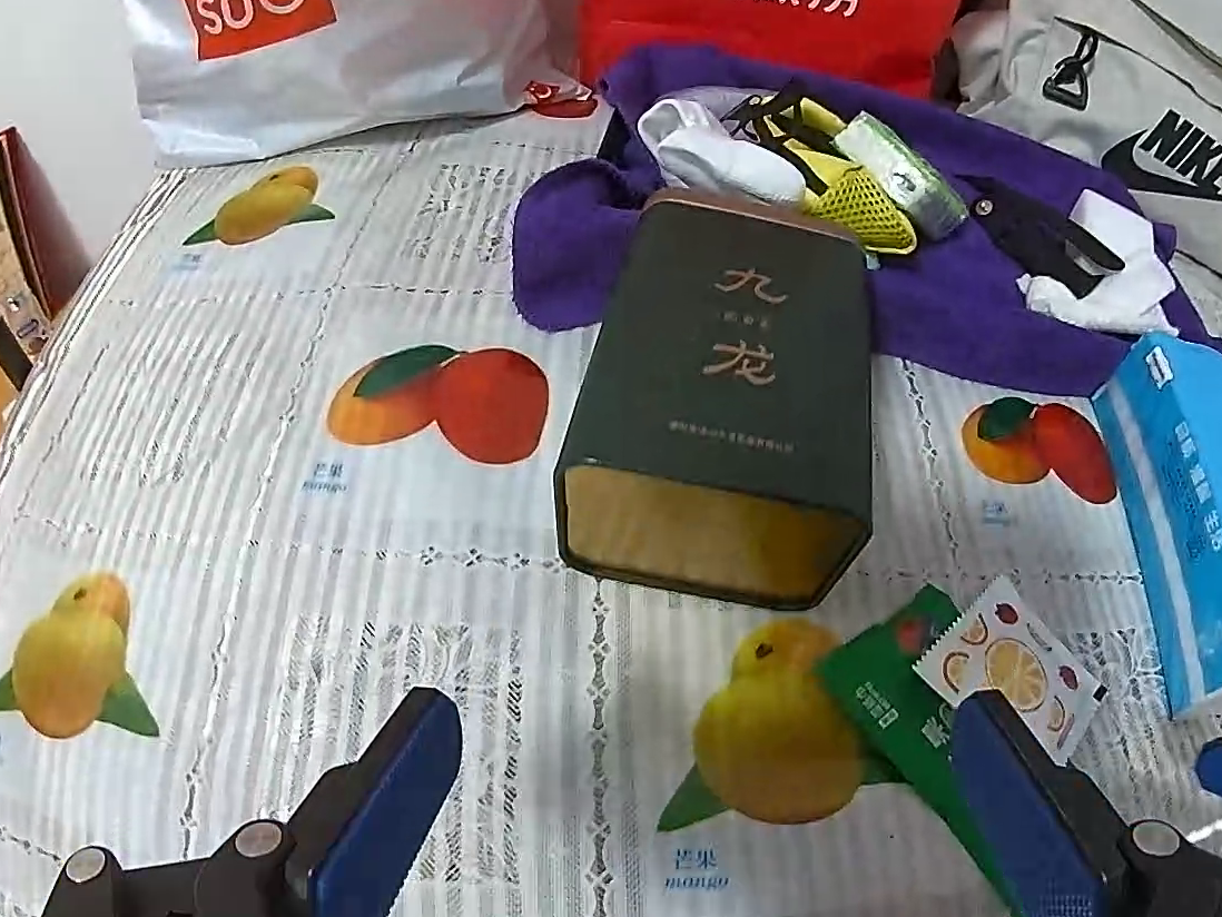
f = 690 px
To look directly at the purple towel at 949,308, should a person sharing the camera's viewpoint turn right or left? right
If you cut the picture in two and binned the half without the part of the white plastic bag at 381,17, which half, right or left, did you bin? right
